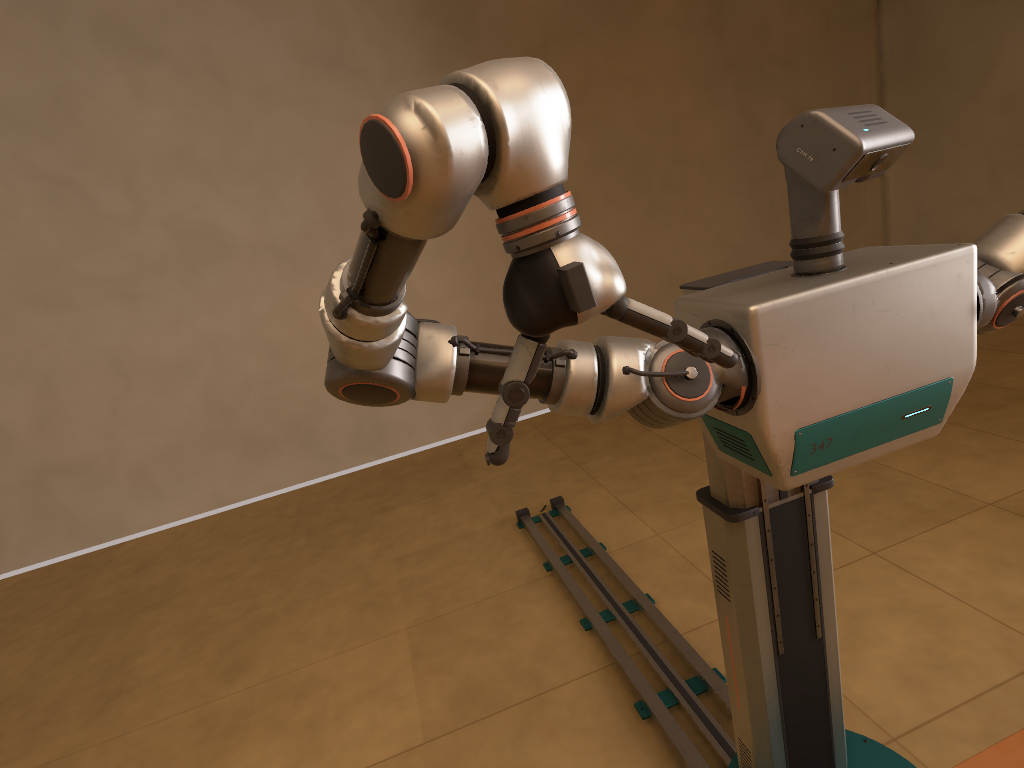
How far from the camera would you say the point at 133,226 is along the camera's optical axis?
365.3 centimetres

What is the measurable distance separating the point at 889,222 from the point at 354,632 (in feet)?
18.891

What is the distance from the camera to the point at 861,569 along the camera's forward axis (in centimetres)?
209.5

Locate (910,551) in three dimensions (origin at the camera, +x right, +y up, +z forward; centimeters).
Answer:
(152.7, -64.2, 213.0)

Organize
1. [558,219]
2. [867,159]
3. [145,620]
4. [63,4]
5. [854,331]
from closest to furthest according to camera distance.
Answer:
1. [558,219]
2. [867,159]
3. [854,331]
4. [145,620]
5. [63,4]

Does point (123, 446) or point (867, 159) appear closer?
point (867, 159)

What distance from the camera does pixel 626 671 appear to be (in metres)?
1.825

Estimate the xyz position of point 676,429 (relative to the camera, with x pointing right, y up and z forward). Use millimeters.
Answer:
(1099, -304, 3714)

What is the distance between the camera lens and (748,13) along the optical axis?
452.1 cm

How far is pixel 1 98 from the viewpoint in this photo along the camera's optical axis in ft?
10.965

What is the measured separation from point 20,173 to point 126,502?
2.231m

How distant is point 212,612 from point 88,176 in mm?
2837

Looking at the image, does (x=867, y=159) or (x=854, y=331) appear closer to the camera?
(x=867, y=159)

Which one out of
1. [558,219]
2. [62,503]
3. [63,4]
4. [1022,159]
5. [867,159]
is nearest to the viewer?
[558,219]

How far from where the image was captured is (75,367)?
372.0 cm

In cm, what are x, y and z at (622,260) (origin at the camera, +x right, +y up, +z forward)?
(92.3, 103.2, 464.4)

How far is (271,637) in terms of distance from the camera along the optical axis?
8.152 feet

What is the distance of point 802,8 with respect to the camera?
4641 mm

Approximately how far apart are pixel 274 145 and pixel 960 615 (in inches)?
171.51

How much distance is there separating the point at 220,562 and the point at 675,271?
4029 millimetres

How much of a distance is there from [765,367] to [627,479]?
8.509 feet

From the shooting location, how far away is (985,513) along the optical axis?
224.5 cm

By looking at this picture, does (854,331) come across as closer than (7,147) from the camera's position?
Yes
